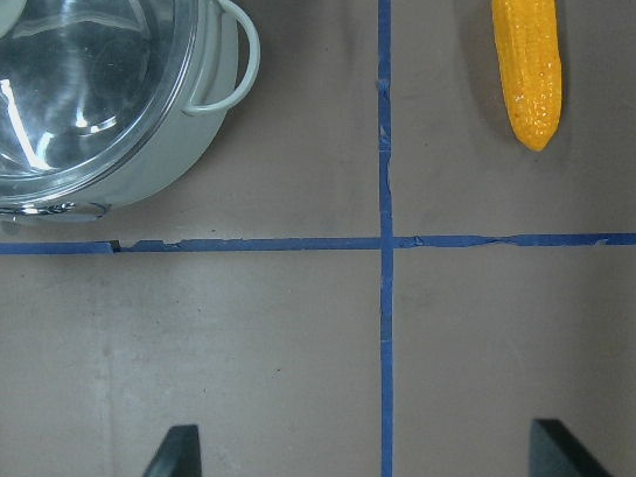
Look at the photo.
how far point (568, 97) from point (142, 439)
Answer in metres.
0.466 m
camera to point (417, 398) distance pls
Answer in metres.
0.465 m
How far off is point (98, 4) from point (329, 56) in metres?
0.178 m
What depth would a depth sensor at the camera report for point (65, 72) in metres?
0.395 m
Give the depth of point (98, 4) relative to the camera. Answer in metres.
0.393 m
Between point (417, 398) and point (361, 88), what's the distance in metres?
0.268 m
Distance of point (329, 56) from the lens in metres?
0.443 m
